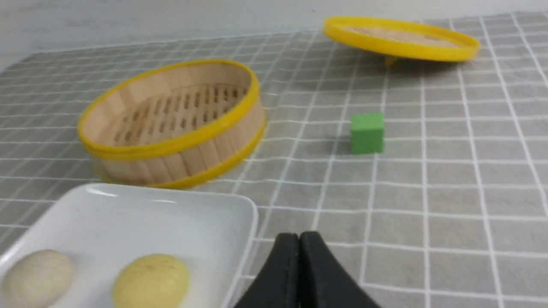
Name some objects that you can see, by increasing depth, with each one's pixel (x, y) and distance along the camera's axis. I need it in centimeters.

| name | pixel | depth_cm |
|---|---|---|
| yellow potato | [39, 279] | 32.5 |
| white tray | [102, 228] | 40.0 |
| green cube | [367, 130] | 41.7 |
| round woven basket | [183, 125] | 51.0 |
| yellow round tray | [394, 39] | 60.7 |

